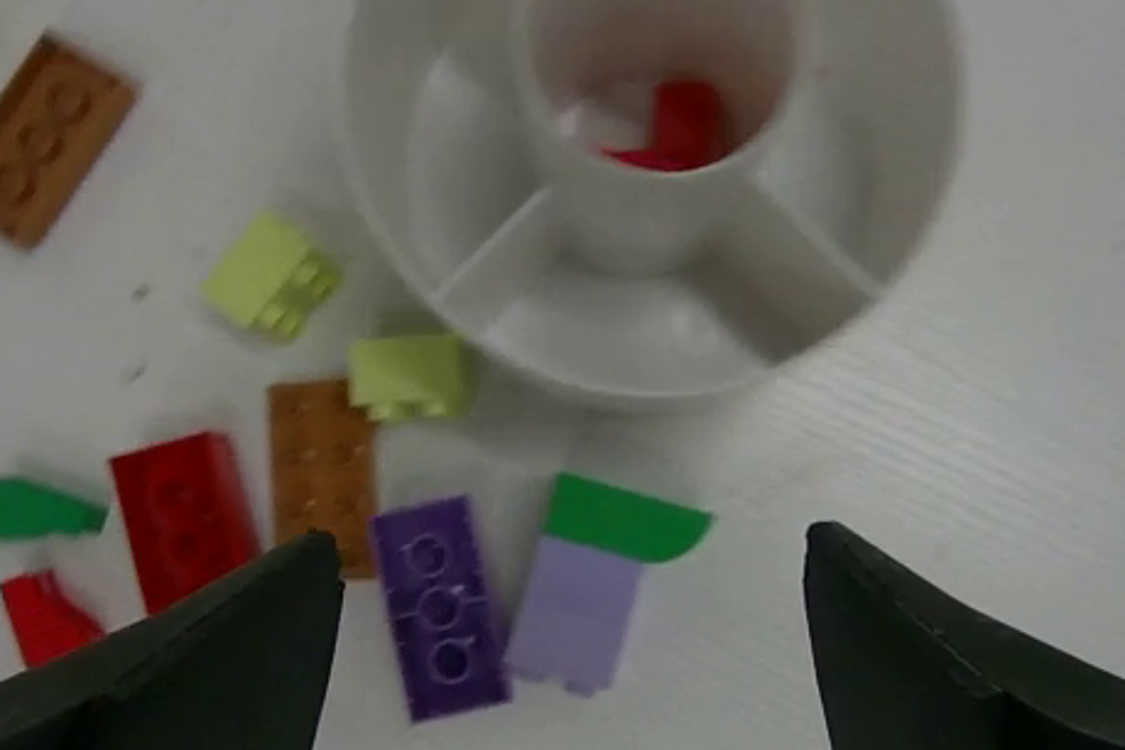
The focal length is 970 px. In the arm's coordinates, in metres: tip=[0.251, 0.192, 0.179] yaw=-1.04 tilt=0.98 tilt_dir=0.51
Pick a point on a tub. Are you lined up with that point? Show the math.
Tub: at (871, 123)
Spot straight below the gripper: (572, 536)
Gap right in the image ≈ 0.089 m
Gap up in the image ≈ 0.120 m
Image right, in the arm's axes = (cos(yaw), sin(yaw)) = (cos(-1.04), sin(-1.04)) = (0.506, -0.862)
Image up, in the arm's axes = (-sin(yaw), cos(yaw)) = (0.862, 0.506)
Move = gap right * image right + gap up * image up = 0.089 * (0.506, -0.862) + 0.120 * (0.862, 0.506) = (0.148, -0.016) m
New position = tip + move = (0.251, 0.192) + (0.148, -0.016) = (0.399, 0.176) m
Distance to move = sqrt(0.148^2 + (-0.016)^2) = 0.149 m
Lined up (within 0.02 m)? 0.149 >= 0.02, so no
